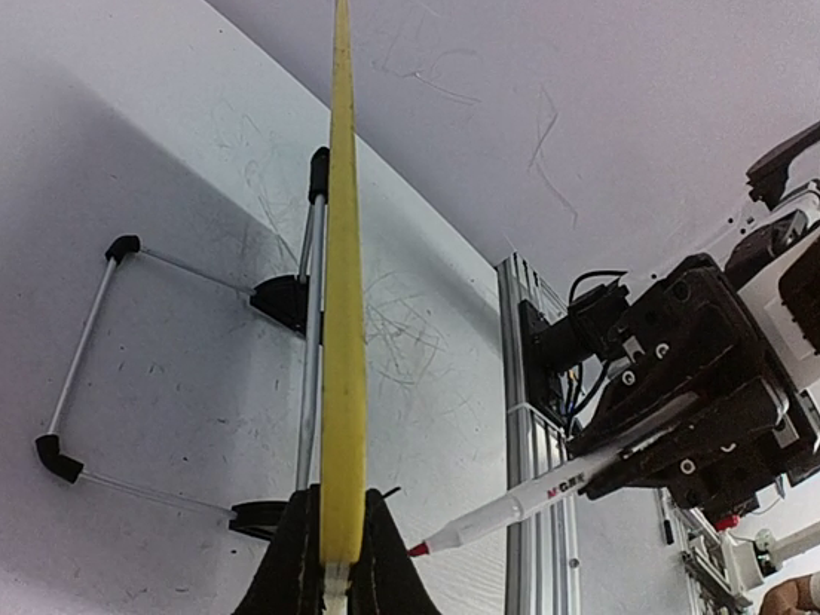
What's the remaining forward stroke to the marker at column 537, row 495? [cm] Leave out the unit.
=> 2.0
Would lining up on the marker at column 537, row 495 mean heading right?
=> yes
